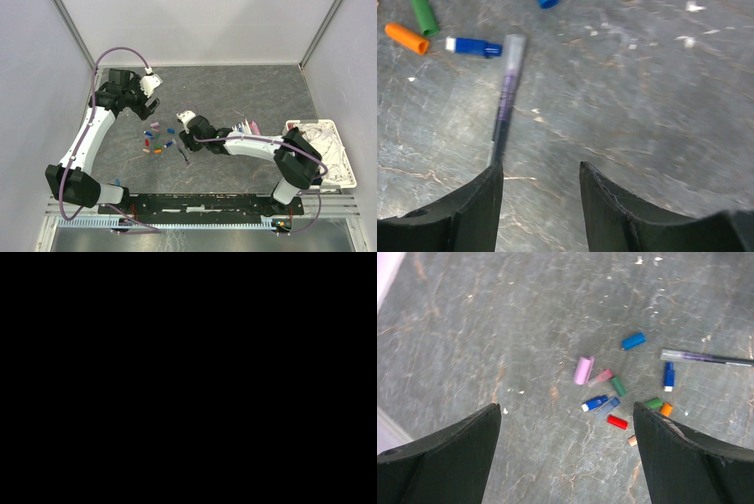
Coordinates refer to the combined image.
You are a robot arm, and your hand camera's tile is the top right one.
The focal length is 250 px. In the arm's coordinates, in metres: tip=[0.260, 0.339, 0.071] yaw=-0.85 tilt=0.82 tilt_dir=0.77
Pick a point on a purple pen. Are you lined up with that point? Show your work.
Purple pen: pixel (506, 97)
Where the gripper would land if it went straight down: (546, 154)
Error right in the picture ~ -0.031 m
Error up in the picture ~ 0.046 m
Picture right, in the arm's axes = (cos(yaw), sin(yaw)) = (cos(-0.85), sin(-0.85)) = (0.660, -0.751)
Picture up, in the arm's axes = (-sin(yaw), cos(yaw)) = (0.751, 0.660)
Move = error right * picture right + error up * picture up = -0.031 * (0.660, -0.751) + 0.046 * (0.751, 0.660) = (0.014, 0.054) m
New position = tip + move = (0.260, 0.339) + (0.014, 0.054) = (0.274, 0.393) m
Distance to move = sqrt(0.014**2 + 0.054**2) = 0.056 m
Lined up (within 0.02 m)? 0.056 >= 0.02, so no
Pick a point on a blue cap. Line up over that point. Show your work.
Blue cap: pixel (473, 47)
Where the gripper would land if it went straight down: (546, 154)
Error right in the picture ~ -0.054 m
Error up in the picture ~ 0.082 m
Picture right, in the arm's axes = (cos(yaw), sin(yaw)) = (cos(-0.85), sin(-0.85)) = (0.660, -0.751)
Picture up, in the arm's axes = (-sin(yaw), cos(yaw)) = (0.751, 0.660)
Move = error right * picture right + error up * picture up = -0.054 * (0.660, -0.751) + 0.082 * (0.751, 0.660) = (0.026, 0.095) m
New position = tip + move = (0.260, 0.339) + (0.026, 0.095) = (0.286, 0.434) m
Distance to move = sqrt(0.026**2 + 0.095**2) = 0.098 m
Lined up before moving (within 0.02 m)? 0.098 >= 0.02, so no
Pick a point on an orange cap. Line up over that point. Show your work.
Orange cap: pixel (406, 38)
Where the gripper would land if it went straight down: (546, 154)
Error right in the picture ~ -0.108 m
Error up in the picture ~ 0.091 m
Picture right, in the arm's axes = (cos(yaw), sin(yaw)) = (cos(-0.85), sin(-0.85)) = (0.660, -0.751)
Picture up, in the arm's axes = (-sin(yaw), cos(yaw)) = (0.751, 0.660)
Move = error right * picture right + error up * picture up = -0.108 * (0.660, -0.751) + 0.091 * (0.751, 0.660) = (-0.003, 0.141) m
New position = tip + move = (0.260, 0.339) + (-0.003, 0.141) = (0.257, 0.480) m
Distance to move = sqrt((-0.003)**2 + 0.141**2) = 0.141 m
Lined up before moving (within 0.02 m)? 0.141 >= 0.02, so no
